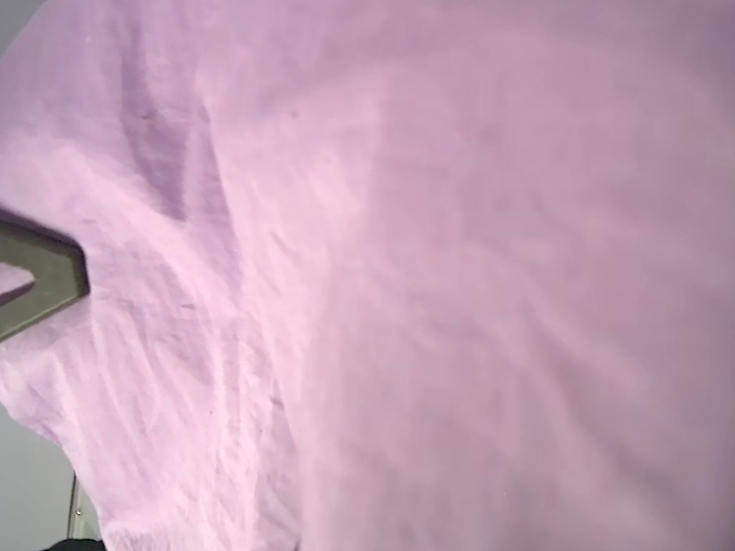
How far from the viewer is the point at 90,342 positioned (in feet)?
0.533

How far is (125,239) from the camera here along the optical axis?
0.147m

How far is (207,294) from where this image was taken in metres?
0.137

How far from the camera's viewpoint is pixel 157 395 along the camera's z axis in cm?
15.1

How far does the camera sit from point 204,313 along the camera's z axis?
5.45 inches

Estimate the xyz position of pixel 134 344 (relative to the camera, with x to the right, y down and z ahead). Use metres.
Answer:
(-0.074, 0.020, 0.153)

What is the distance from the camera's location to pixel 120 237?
0.148 m

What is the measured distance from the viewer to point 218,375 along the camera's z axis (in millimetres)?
138

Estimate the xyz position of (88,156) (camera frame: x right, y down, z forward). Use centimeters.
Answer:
(-8.4, -3.3, 14.5)

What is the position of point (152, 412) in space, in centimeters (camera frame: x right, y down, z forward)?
(-6.8, 4.0, 15.4)

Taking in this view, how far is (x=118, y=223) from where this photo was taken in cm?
14.6

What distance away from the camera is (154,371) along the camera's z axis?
0.150 m
